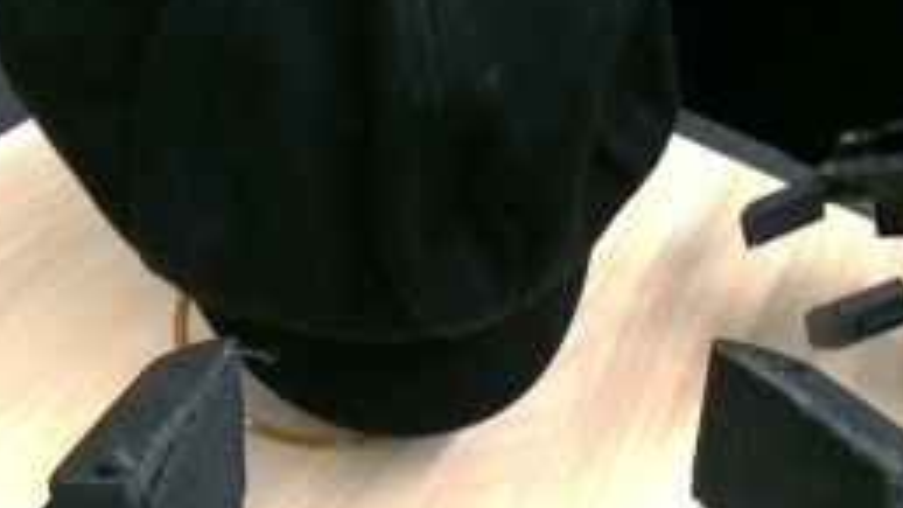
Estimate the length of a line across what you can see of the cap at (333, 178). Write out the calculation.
Real size ~ 17.9 cm
Endpoints: (78, 178), (645, 178)
Size in the image = 645 - 78 = 567 px
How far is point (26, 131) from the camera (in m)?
0.469
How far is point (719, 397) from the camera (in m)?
0.097
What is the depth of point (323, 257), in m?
0.214
